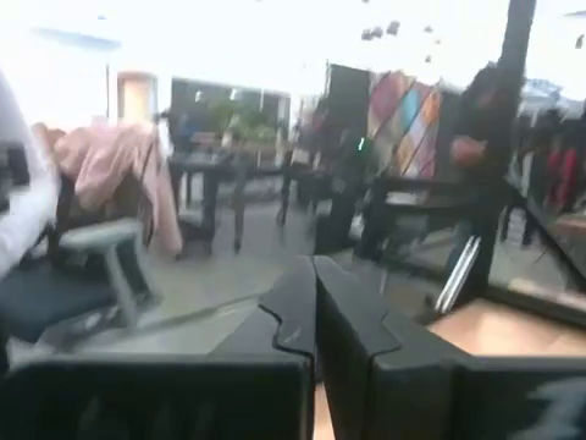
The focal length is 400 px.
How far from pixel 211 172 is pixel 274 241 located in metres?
0.979

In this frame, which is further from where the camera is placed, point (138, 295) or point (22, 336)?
point (138, 295)

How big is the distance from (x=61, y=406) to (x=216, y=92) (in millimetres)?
3852

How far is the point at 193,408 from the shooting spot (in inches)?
1.55

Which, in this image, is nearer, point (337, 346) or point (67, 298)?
point (337, 346)

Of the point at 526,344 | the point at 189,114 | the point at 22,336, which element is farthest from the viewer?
the point at 189,114

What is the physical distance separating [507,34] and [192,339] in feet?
6.430

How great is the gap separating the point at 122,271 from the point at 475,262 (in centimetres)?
114.8

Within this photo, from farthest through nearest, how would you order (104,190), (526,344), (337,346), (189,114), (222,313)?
1. (189,114)
2. (222,313)
3. (104,190)
4. (526,344)
5. (337,346)

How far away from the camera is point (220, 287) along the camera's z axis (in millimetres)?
2828

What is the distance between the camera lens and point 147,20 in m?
3.325

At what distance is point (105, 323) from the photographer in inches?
50.46

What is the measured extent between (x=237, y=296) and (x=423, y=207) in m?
2.015

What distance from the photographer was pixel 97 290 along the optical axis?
4.300 ft

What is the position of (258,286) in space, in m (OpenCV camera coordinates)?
(-0.259, 0.485, 2.902)

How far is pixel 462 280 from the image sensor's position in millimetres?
723

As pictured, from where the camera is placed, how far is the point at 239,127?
12.231 feet

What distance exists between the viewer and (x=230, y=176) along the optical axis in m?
3.723

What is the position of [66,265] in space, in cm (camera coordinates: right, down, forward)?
(-81.1, 16.4, 137.4)

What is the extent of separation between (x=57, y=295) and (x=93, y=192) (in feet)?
1.165

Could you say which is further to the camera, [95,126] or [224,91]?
[224,91]

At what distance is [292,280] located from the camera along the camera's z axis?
0.093 m

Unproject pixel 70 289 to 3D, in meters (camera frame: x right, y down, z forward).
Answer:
(-0.755, 0.234, 1.301)
